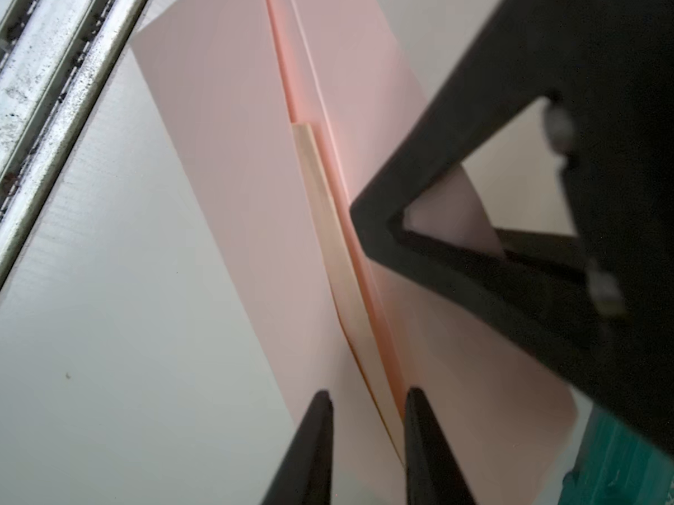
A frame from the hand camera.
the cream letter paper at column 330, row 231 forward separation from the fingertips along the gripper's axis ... 1.5 inches
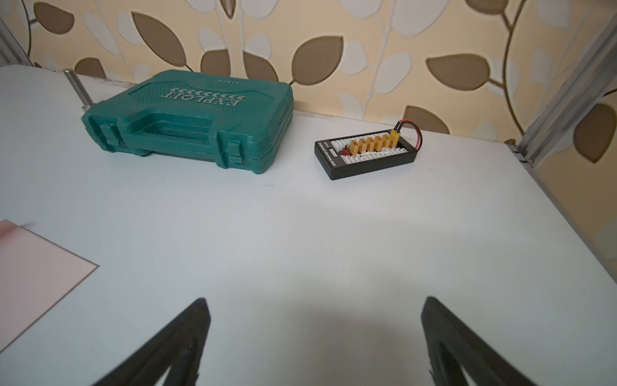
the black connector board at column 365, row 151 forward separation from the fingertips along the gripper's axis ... 9.5 inches
